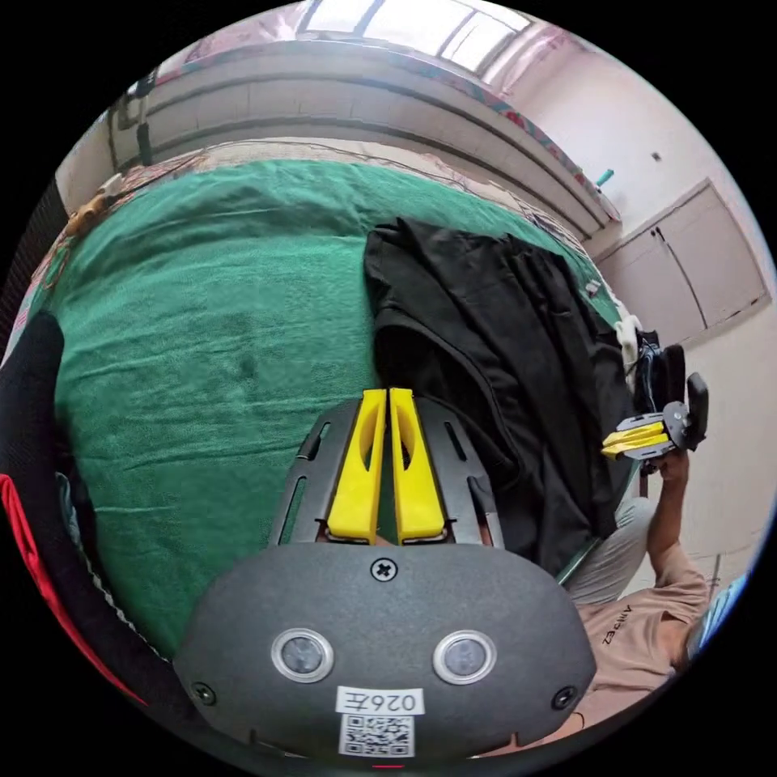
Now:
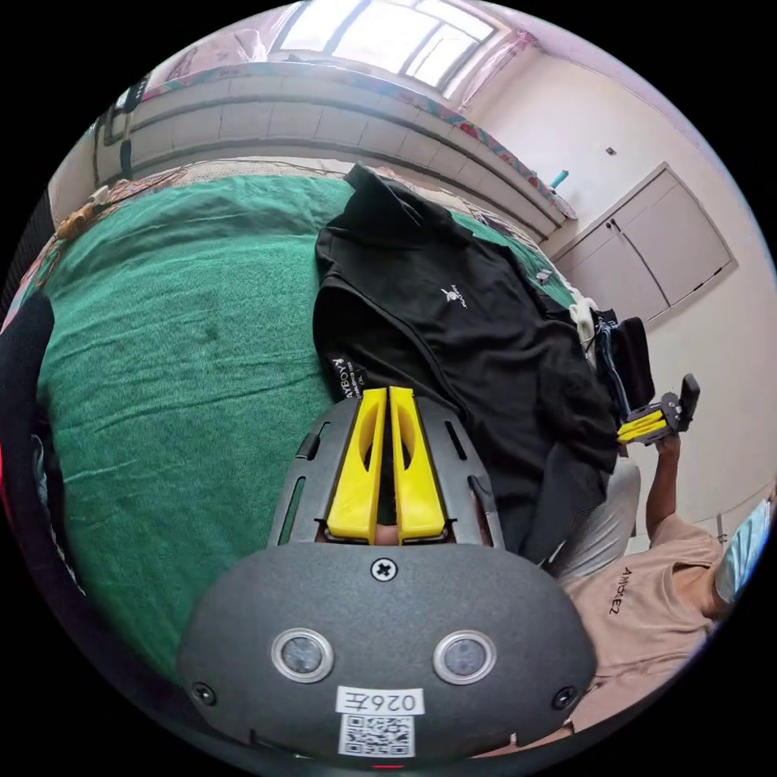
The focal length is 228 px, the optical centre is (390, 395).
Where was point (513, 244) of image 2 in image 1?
[566, 251]
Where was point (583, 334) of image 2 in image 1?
[627, 357]
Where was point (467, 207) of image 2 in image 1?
[518, 204]
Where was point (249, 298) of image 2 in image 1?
[289, 324]
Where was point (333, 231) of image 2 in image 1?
[383, 235]
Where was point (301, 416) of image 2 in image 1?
hidden
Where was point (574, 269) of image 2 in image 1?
[616, 273]
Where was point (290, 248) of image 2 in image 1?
[333, 255]
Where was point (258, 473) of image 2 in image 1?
hidden
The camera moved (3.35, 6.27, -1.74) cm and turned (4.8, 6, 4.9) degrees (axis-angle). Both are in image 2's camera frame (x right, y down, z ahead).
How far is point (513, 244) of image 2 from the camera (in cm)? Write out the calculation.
Same point in image 1: (566, 251)
Lens distortion: too large to triangulate
Estimated depth ≈ 61.0 cm
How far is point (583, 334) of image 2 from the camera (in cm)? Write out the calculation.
Same point in image 1: (627, 357)
Lens distortion: too large to triangulate
Estimated depth ≈ 61.4 cm
